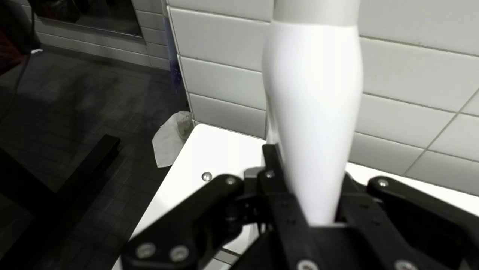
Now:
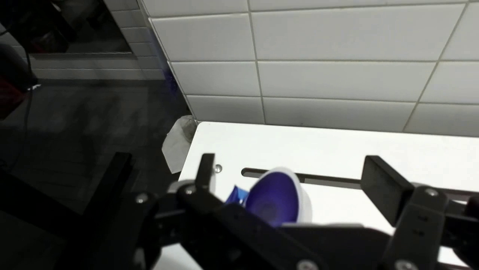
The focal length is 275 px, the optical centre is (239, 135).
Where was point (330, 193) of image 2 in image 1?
hidden
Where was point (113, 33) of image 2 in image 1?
[127, 14]
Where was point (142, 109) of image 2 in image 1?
[140, 95]
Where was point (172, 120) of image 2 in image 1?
[168, 113]
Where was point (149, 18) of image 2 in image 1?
[168, 7]
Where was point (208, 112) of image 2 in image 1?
[208, 115]
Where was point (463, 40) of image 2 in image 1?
out of view
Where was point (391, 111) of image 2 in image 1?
[397, 152]
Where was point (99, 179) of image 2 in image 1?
[82, 158]
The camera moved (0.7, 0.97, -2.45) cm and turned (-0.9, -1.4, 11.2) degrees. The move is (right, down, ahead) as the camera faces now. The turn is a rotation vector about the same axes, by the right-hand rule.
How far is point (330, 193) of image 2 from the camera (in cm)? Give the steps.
In image 1: hidden, so can't triangulate
Depth by eye ≈ 36.5 cm
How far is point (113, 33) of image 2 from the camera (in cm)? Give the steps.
In image 1: (127, 14)
Lens distortion: small
With the camera's turn undone = (127, 14) rotated by (0.9, 1.4, -11.2) degrees = (112, 34)
Disparity in x = 112 - 113 = -1 px, too small to triangulate
Depth by eye ≈ 177.5 cm
